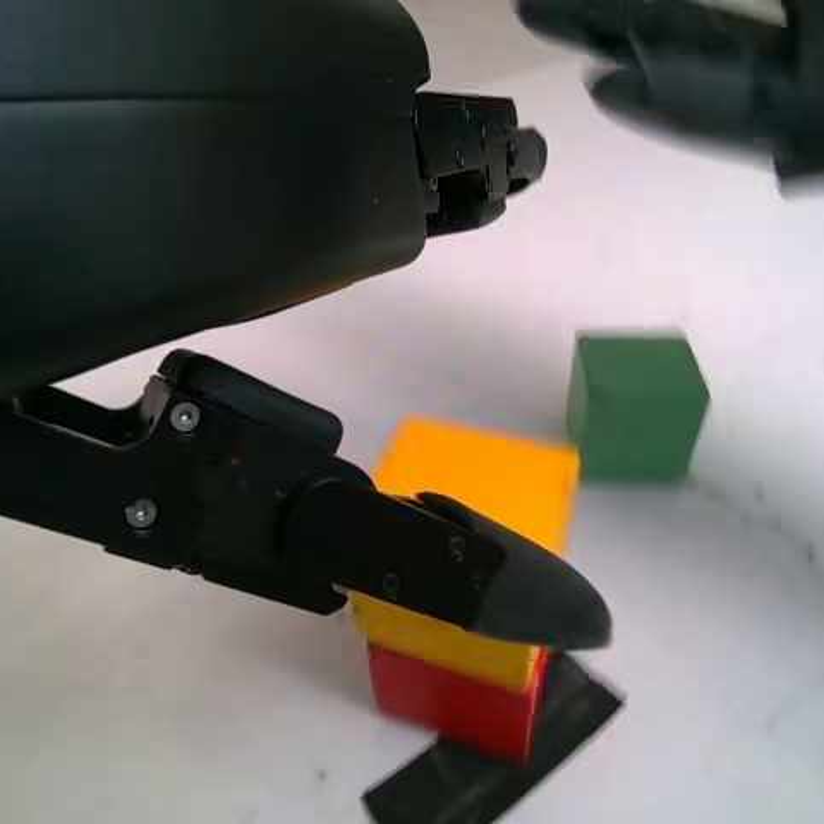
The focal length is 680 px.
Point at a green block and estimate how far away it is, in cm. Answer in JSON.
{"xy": [637, 399], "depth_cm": 24.8}
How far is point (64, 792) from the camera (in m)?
0.207
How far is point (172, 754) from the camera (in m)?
0.216
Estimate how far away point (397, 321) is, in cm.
36.5
